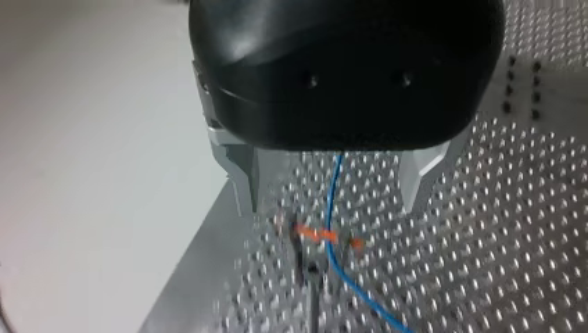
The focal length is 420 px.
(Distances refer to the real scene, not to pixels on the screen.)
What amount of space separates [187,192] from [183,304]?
12.0 centimetres

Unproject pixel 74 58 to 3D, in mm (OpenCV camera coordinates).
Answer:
(-302, -162, 570)

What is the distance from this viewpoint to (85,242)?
1.291 ft

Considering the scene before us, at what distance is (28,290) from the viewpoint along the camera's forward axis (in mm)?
365

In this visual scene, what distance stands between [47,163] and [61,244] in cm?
11.1

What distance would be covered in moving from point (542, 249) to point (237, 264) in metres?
0.265

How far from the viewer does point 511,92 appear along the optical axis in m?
0.493

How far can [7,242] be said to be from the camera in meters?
0.395

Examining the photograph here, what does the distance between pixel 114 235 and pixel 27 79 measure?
0.291 meters

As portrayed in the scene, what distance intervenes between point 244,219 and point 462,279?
0.197 meters

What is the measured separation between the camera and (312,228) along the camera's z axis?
38.3cm

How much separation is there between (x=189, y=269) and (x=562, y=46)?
54.0 cm

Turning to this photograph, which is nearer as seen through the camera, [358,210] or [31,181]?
[358,210]

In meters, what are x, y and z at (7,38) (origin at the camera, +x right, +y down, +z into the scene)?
(-0.417, -0.203, 0.602)

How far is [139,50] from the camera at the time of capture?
58.5cm

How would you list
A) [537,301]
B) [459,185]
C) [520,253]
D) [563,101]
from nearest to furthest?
[537,301] < [520,253] < [459,185] < [563,101]

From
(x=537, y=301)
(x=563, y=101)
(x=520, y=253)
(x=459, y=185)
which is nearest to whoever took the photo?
(x=537, y=301)

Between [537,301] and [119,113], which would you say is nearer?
[537,301]

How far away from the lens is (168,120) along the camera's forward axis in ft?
1.621

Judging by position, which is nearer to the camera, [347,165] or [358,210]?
[358,210]

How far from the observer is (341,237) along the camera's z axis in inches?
14.82

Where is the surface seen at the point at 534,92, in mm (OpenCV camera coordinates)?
(275, -102, 494)

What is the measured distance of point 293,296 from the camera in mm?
347
